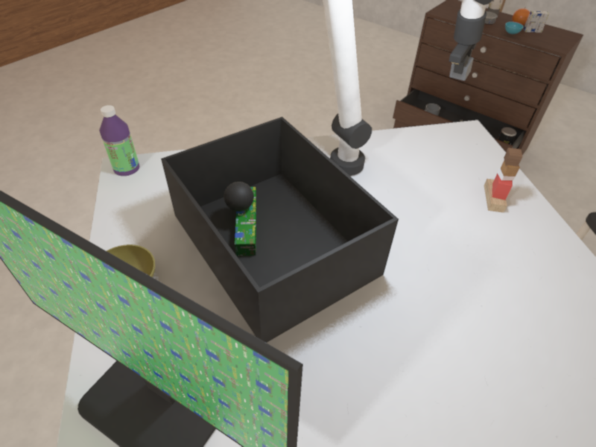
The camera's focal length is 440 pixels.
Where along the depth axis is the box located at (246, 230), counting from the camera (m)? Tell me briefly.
Maybe 0.954 metres.

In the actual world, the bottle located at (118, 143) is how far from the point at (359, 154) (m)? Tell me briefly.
That's roughly 0.604 metres.

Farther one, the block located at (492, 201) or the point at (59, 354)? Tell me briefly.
The point at (59, 354) is further away.

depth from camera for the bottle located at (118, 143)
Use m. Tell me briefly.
Roughly 1.063 metres from the viewpoint.

